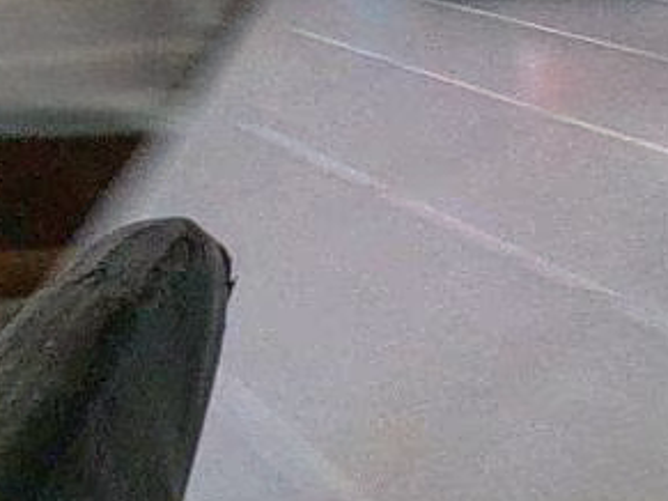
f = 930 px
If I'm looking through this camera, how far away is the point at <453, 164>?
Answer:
Around 327mm.
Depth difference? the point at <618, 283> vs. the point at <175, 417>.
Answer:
Around 161mm.
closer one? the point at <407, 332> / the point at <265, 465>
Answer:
The point at <265, 465>.
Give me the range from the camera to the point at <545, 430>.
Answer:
Around 195mm.
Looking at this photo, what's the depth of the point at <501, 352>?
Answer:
Around 222mm.
